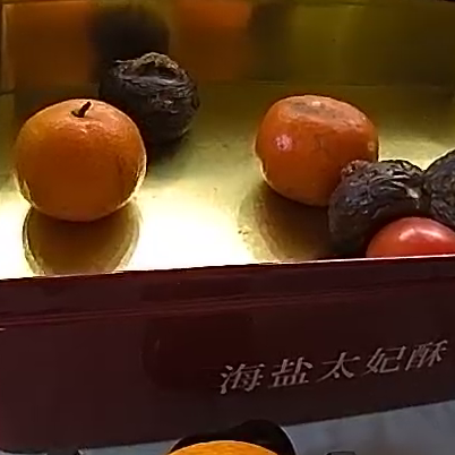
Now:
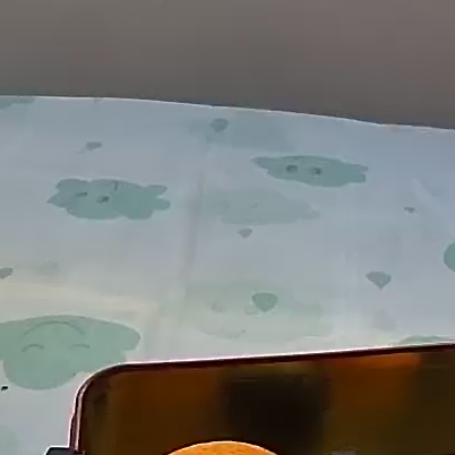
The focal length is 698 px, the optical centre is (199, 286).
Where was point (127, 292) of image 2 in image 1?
hidden
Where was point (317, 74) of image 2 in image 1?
out of view
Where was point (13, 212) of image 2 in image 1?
out of view
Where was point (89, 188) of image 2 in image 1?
out of view
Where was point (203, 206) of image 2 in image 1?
out of view
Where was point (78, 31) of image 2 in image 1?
out of view
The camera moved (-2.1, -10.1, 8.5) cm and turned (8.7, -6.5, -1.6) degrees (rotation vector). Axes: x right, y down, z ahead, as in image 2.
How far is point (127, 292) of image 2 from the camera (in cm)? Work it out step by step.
Match in image 1: hidden, so can't triangulate
Depth by eye ~ 30.0 cm
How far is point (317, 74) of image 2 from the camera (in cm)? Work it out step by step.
Match in image 1: out of view, so can't triangulate
Depth by eye ~ 58.1 cm
